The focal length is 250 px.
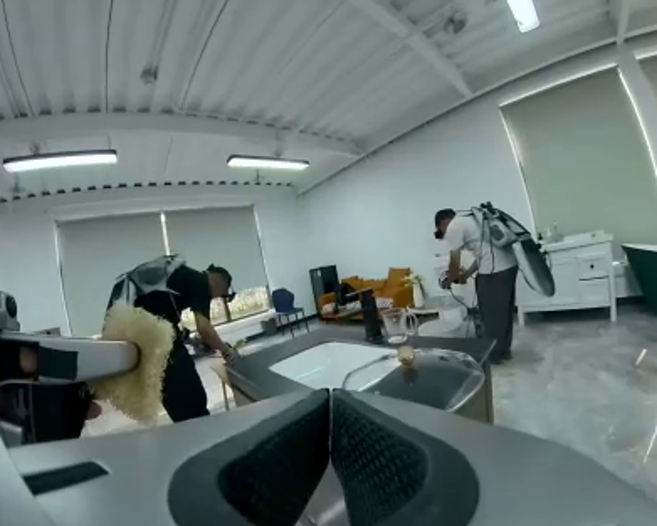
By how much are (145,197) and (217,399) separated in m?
3.391

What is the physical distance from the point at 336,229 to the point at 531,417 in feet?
13.555

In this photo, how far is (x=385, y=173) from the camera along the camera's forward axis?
384.5cm

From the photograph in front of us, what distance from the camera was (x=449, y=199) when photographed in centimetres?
316.6

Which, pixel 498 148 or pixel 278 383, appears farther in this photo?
pixel 498 148

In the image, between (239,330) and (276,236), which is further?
(276,236)

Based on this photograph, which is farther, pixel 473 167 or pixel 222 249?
pixel 222 249

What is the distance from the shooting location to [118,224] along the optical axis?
348.2 centimetres

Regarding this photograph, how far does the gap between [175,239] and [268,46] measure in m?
3.454

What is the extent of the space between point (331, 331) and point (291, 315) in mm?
3651

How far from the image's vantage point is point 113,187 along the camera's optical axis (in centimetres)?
327.7

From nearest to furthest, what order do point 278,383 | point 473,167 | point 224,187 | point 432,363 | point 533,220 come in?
point 432,363
point 278,383
point 533,220
point 473,167
point 224,187

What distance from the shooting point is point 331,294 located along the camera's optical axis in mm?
4406

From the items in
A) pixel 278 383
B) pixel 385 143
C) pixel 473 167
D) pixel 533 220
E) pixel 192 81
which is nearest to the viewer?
pixel 278 383

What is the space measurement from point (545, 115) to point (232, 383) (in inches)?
150.18

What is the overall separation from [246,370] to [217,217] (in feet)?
14.124

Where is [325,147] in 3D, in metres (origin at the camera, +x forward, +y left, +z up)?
(3.499, 0.051, 1.677)

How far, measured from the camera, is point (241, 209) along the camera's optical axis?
4.801m

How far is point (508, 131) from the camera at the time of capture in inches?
97.99

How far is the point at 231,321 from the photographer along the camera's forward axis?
4.409 meters

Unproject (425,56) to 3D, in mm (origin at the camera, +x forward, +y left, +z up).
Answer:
(1895, -889, 1917)

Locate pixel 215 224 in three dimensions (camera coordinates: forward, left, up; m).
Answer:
(4.480, 2.085, 0.723)

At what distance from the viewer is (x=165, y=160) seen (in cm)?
307.8
